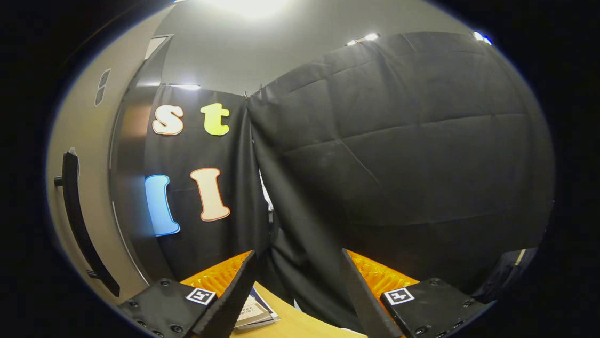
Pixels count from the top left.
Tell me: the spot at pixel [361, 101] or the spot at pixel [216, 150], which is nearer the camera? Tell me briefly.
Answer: The nearer one is the spot at pixel [361, 101].
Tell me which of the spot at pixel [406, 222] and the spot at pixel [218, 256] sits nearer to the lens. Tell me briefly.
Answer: the spot at pixel [406, 222]
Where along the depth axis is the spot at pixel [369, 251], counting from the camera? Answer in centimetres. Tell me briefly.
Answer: About 51.4 cm.
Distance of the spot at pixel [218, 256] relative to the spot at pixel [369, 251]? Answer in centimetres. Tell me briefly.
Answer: Around 72.4 cm.
